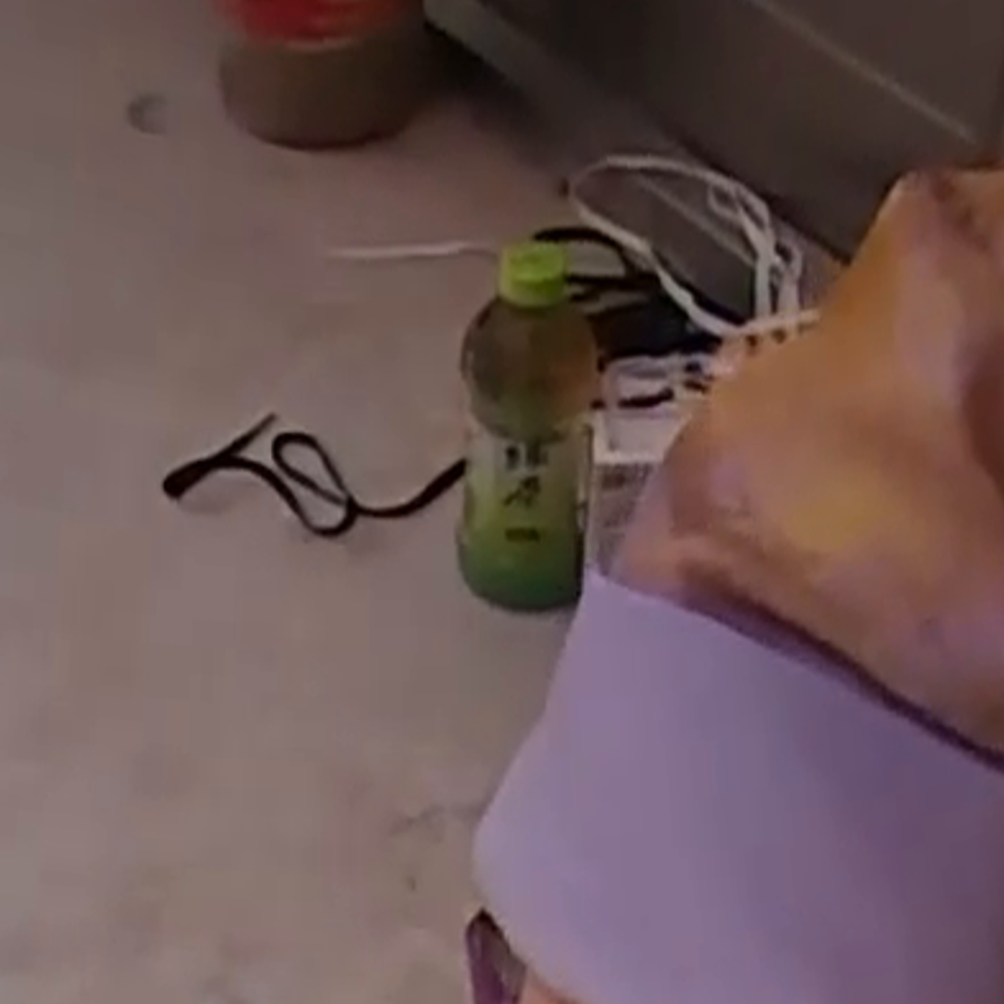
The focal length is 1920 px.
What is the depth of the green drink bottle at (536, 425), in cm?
109.7
